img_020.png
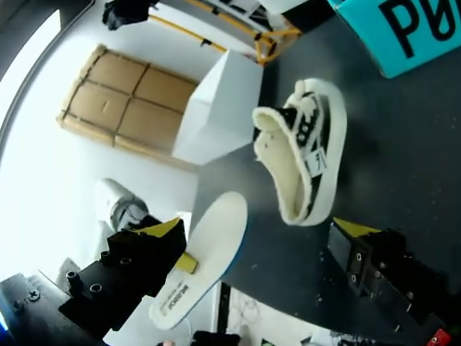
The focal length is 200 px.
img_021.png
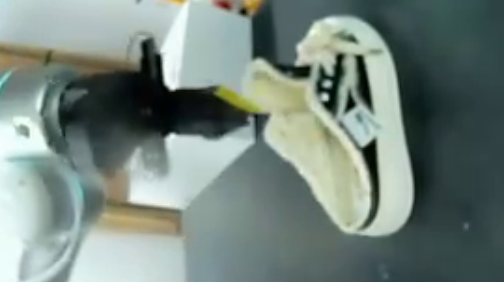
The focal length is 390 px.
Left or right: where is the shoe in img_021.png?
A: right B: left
A
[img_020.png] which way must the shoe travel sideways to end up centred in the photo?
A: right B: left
B
